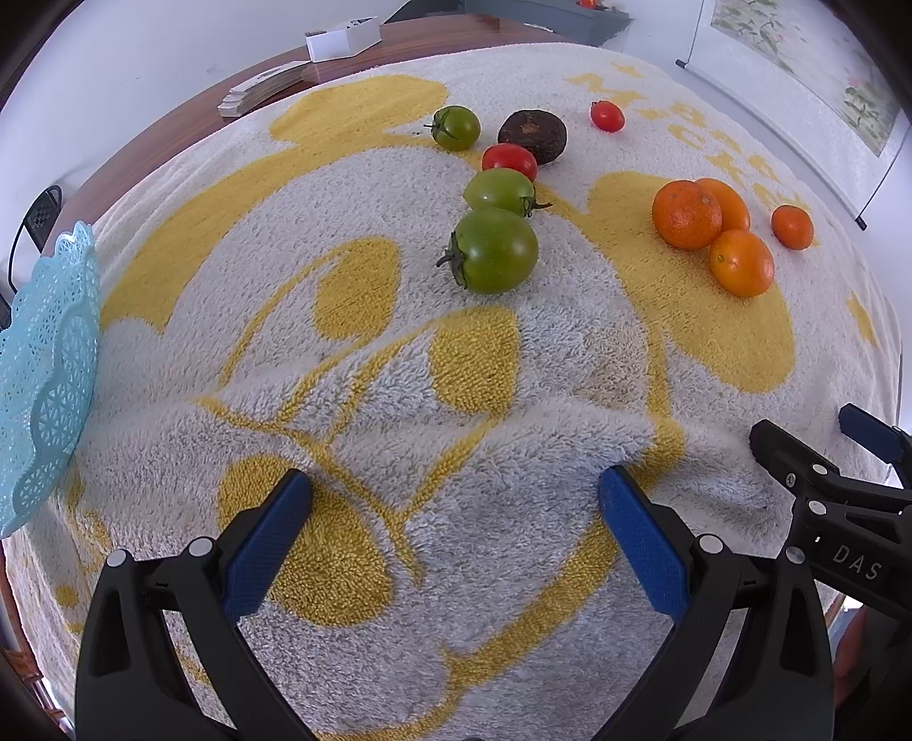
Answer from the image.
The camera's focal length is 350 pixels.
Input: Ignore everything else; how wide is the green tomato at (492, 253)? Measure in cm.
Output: 3.2 cm
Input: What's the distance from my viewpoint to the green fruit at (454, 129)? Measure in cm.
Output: 16.7 cm
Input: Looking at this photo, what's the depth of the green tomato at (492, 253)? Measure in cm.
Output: 11.6 cm
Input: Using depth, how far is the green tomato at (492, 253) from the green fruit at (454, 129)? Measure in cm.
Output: 11.1 cm
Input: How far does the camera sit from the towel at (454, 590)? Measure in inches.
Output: 3.7 in
